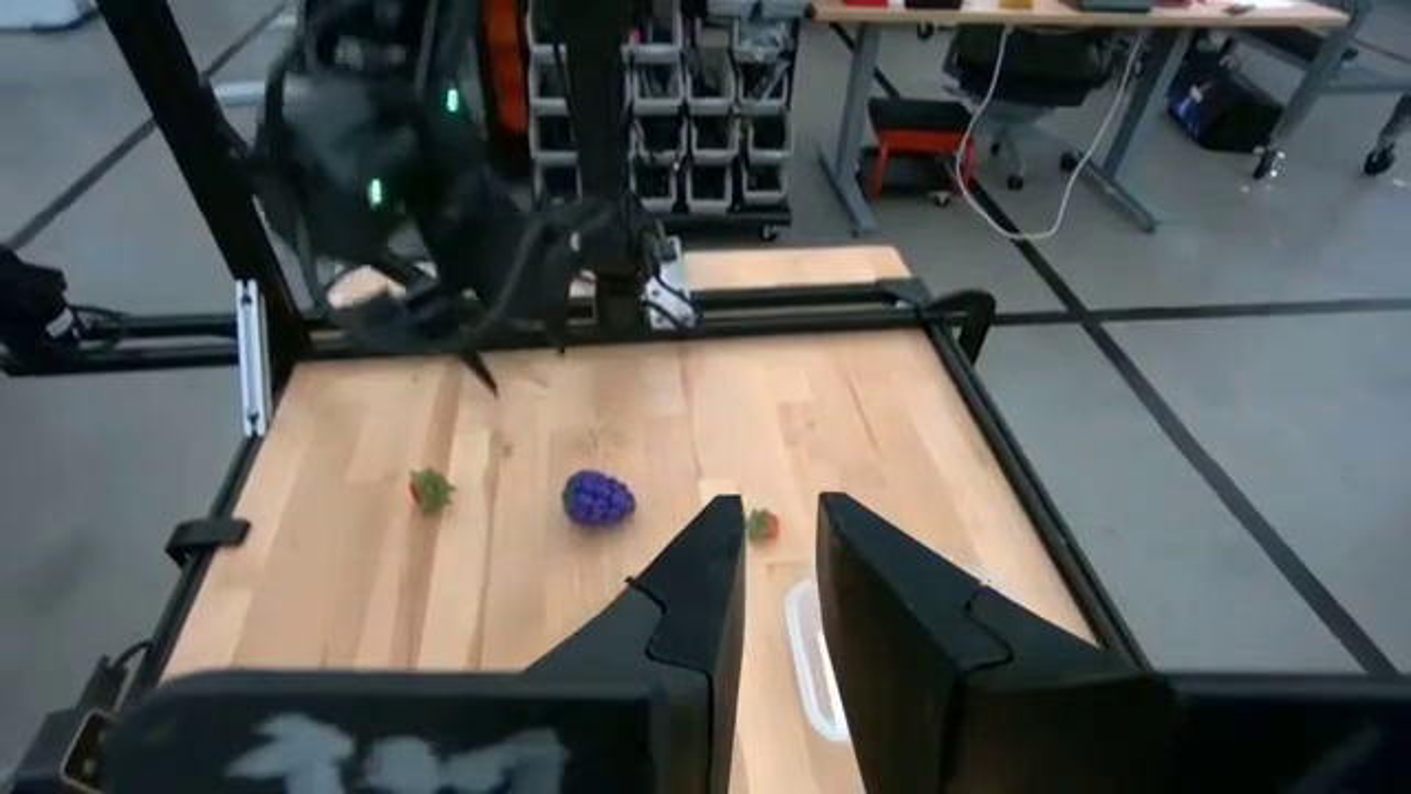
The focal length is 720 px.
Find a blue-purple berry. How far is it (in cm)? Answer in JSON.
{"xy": [600, 503], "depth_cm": 61.4}
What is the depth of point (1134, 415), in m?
2.069
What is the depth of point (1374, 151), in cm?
335.2
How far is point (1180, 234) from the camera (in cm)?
289.0
